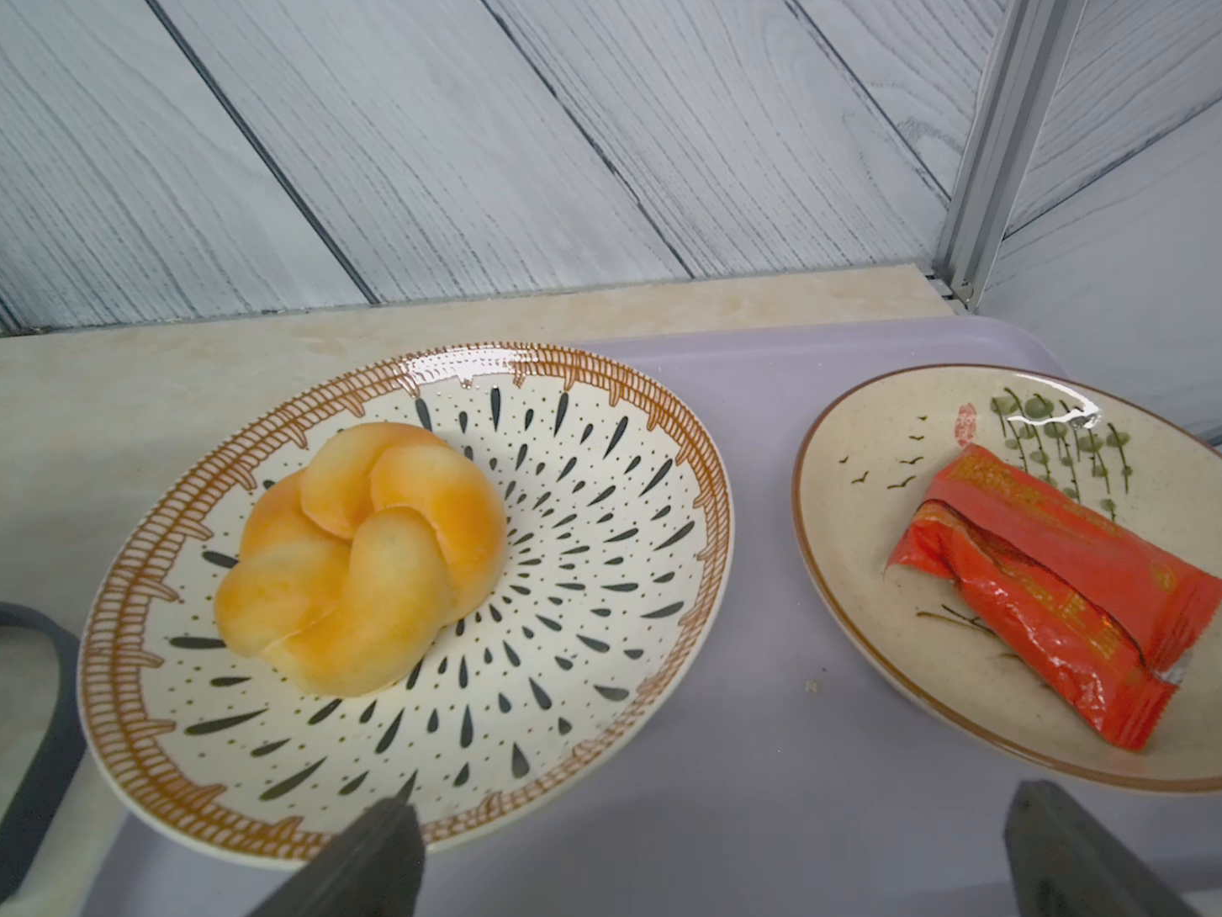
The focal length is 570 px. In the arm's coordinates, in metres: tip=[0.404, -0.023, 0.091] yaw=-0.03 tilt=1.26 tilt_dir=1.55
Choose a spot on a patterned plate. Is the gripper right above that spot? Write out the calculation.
Patterned plate: at (631, 487)
Where the gripper would land: (694, 910)
Offset right in the image ≈ -0.026 m
Offset up in the image ≈ 0.127 m
Image right, in the arm's axes = (cos(yaw), sin(yaw)) = (cos(-0.03), sin(-0.03)) = (1.000, -0.030)
Image up, in the arm's axes = (-sin(yaw), cos(yaw)) = (0.030, 1.000)
Move = offset right × image right + offset up × image up = -0.026 × (1.000, -0.030) + 0.127 × (0.030, 1.000) = (-0.022, 0.128) m
Goal = tip + move = (0.404, -0.023) + (-0.022, 0.128) = (0.382, 0.105) m
Distance to move = √((-0.022)² + 0.128²) = 0.130 m
Lined up (within 0.02 m)? 0.130 ≥ 0.02, so no
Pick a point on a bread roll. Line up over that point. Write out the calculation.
Bread roll: at (359, 557)
Where the gripper would land: (694, 910)
Offset right in the image ≈ -0.103 m
Offset up in the image ≈ 0.076 m
Image right, in the arm's axes = (cos(yaw), sin(yaw)) = (cos(-0.03), sin(-0.03)) = (1.000, -0.030)
Image up, in the arm's axes = (-sin(yaw), cos(yaw)) = (0.030, 1.000)
Move = offset right × image right + offset up × image up = -0.103 × (1.000, -0.030) + 0.076 × (0.030, 1.000) = (-0.101, 0.079) m
Goal = tip + move = (0.404, -0.023) + (-0.101, 0.079) = (0.303, 0.056) m
Distance to move = √((-0.101)² + 0.079²) = 0.128 m
Already lined up (within 0.02 m)? 0.128 ≥ 0.02, so no
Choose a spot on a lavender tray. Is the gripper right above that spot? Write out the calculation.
Lavender tray: at (762, 776)
Where the gripper would land: (694, 910)
Offset right in the image ≈ 0.020 m
Offset up in the image ≈ 0.032 m
Image right, in the arm's axes = (cos(yaw), sin(yaw)) = (cos(-0.03), sin(-0.03)) = (1.000, -0.030)
Image up, in the arm's axes = (-sin(yaw), cos(yaw)) = (0.030, 1.000)
Move = offset right × image right + offset up × image up = 0.020 × (1.000, -0.030) + 0.032 × (0.030, 1.000) = (0.021, 0.031) m
Goal = tip + move = (0.404, -0.023) + (0.021, 0.031) = (0.425, 0.008) m
Distance to move = √(0.021² + 0.031²) = 0.037 m
Lined up (within 0.02 m)? 0.037 ≥ 0.02, so no
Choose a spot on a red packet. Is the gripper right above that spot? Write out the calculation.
Red packet: at (1064, 564)
Where the gripper would land: (694, 910)
Offset right in the image ≈ 0.120 m
Offset up in the image ≈ 0.082 m
Image right, in the arm's axes = (cos(yaw), sin(yaw)) = (cos(-0.03), sin(-0.03)) = (1.000, -0.030)
Image up, in the arm's axes = (-sin(yaw), cos(yaw)) = (0.030, 1.000)
Move = offset right × image right + offset up × image up = 0.120 × (1.000, -0.030) + 0.082 × (0.030, 1.000) = (0.122, 0.078) m
Goal = tip + move = (0.404, -0.023) + (0.122, 0.078) = (0.526, 0.055) m
Distance to move = √(0.122² + 0.078²) = 0.145 m
Lined up (within 0.02 m)? 0.145 ≥ 0.02, so no
